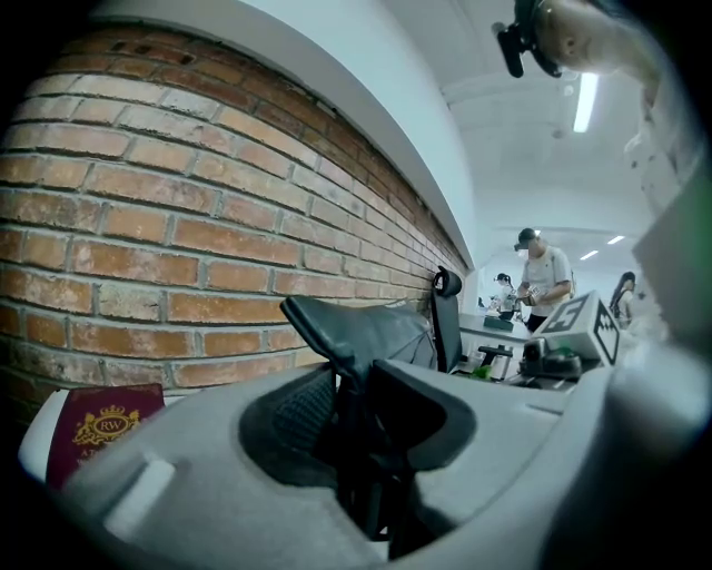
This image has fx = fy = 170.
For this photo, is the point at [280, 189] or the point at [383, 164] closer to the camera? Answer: the point at [280, 189]
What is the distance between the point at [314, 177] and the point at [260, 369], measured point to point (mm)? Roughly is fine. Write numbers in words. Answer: four hundred twenty-eight millimetres
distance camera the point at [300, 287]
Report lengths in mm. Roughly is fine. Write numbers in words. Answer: three hundred forty-nine millimetres
